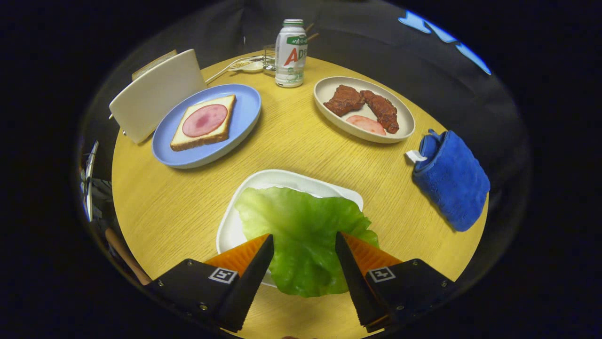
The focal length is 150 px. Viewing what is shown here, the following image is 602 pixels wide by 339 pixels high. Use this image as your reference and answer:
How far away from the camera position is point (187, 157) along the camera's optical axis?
17.5 centimetres

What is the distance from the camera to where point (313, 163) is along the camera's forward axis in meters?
0.200

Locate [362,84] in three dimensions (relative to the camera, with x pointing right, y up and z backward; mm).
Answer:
(137, 240, -287)

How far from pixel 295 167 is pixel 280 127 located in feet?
0.273

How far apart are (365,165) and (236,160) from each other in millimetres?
181

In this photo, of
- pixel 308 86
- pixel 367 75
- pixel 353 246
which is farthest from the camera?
pixel 367 75

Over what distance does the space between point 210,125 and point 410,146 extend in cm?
35.8

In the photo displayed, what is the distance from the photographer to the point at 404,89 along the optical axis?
0.353 m

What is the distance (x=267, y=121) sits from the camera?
23.0 centimetres

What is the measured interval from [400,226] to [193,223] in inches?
11.21

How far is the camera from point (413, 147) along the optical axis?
0.240m

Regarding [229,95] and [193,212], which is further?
[229,95]

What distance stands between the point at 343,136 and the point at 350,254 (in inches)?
7.45

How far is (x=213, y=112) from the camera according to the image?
0.199 m

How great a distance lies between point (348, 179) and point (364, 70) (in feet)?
1.610

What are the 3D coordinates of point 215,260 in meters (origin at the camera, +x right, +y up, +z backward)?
(-0.065, -0.073, -0.076)

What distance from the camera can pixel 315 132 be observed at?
0.732 ft

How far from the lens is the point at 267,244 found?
0.385ft

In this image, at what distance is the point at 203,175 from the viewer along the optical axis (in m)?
0.177

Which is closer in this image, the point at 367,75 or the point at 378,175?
the point at 378,175

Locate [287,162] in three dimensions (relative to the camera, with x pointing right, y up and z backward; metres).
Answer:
(-0.024, 0.014, -0.197)

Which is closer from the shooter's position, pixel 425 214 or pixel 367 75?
pixel 425 214

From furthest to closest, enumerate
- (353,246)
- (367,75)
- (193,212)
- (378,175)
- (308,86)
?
(367,75)
(308,86)
(378,175)
(193,212)
(353,246)
